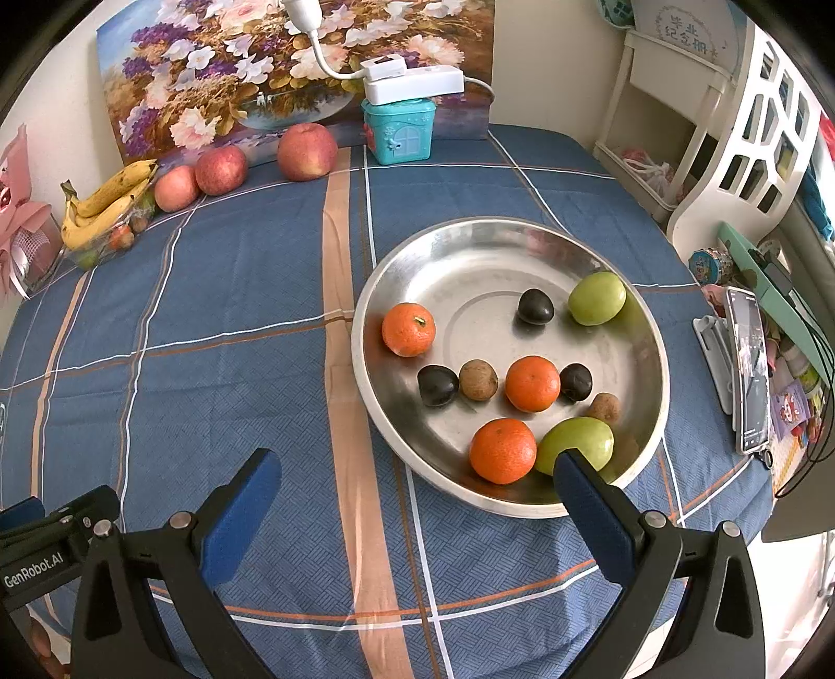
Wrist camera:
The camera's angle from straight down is 31°.
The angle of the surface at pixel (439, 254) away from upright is 38°.
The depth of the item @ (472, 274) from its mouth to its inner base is 30mm.
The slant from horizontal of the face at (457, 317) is 2°.
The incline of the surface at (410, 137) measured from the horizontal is 86°.
